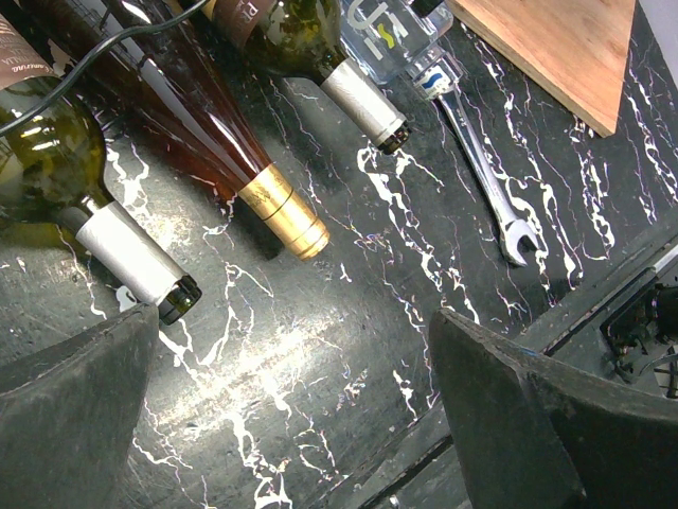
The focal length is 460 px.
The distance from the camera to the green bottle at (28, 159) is 20 cm.
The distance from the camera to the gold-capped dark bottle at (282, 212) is 29 cm.
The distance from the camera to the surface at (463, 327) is 12 cm.
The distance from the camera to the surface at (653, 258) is 57 cm.
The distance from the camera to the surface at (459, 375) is 12 cm.
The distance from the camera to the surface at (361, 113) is 32 cm.
